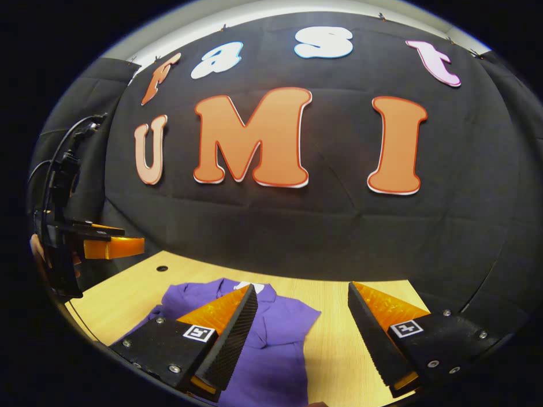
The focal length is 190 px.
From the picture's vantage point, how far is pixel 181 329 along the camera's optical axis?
0.067 meters

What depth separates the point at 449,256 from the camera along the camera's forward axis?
1.303ft

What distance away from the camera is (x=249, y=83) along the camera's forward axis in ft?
1.374

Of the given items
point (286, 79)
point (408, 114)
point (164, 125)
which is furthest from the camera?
point (164, 125)

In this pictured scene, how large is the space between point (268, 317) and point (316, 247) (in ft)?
0.899

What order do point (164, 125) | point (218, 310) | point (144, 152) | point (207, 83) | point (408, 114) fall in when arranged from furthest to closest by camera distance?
1. point (144, 152)
2. point (164, 125)
3. point (207, 83)
4. point (408, 114)
5. point (218, 310)

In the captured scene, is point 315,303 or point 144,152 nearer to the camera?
point 315,303

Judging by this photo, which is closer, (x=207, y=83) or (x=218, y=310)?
(x=218, y=310)

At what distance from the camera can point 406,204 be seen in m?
0.408

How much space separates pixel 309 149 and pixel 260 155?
0.129 meters

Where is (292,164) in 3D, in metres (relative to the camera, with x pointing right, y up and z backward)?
(0.051, 0.112, -0.455)

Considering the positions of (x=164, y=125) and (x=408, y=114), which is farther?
(x=164, y=125)

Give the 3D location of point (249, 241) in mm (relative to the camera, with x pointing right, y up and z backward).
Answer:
(-73, -140, -594)

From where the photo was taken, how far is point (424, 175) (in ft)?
1.194

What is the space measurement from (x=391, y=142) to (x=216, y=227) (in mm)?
601

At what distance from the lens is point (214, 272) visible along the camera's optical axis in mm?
645

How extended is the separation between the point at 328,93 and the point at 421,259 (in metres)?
0.646

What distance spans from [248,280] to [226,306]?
1.792 ft

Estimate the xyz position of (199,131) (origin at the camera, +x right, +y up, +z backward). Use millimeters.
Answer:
(-231, 249, -506)

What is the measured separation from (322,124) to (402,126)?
209 millimetres

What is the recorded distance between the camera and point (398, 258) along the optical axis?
1.542 ft

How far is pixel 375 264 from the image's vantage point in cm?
50.2

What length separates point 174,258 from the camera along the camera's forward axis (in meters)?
0.733
